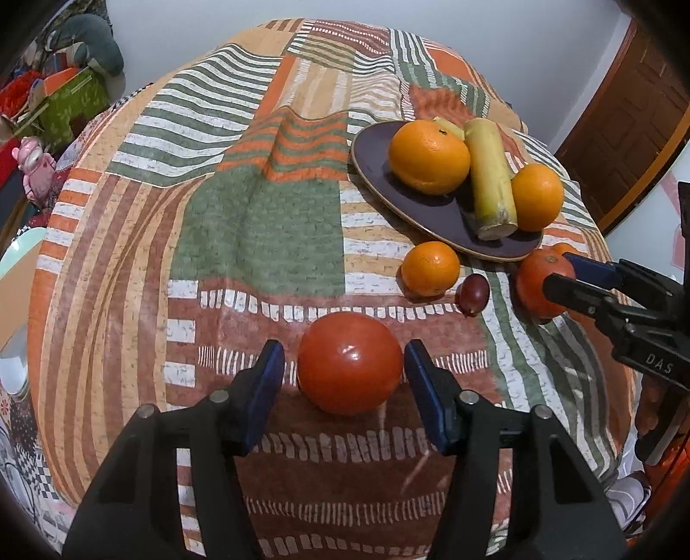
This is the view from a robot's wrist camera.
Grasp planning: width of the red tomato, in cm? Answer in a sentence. To grasp the red tomato, the gripper must open about 4.4 cm.
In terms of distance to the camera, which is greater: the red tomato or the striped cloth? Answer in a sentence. Seen from the camera, of the red tomato and the striped cloth the further one is the striped cloth.
